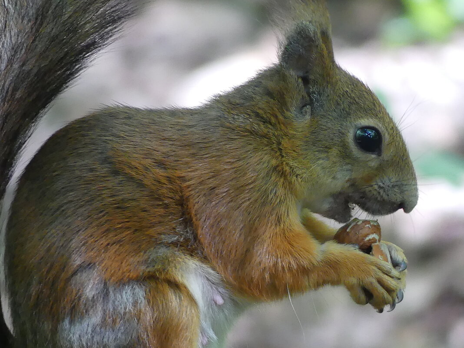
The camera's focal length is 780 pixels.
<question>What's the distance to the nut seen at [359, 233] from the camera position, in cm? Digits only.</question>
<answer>24.7</answer>
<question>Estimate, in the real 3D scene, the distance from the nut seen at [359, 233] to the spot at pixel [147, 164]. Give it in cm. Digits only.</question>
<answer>7.1</answer>
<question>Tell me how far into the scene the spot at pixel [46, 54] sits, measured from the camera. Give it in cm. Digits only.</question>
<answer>23.1</answer>
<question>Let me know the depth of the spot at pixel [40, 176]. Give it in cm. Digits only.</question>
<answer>22.8</answer>
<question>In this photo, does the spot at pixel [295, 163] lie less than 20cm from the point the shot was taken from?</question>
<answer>No</answer>
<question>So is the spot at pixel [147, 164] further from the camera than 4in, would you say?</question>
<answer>Yes</answer>
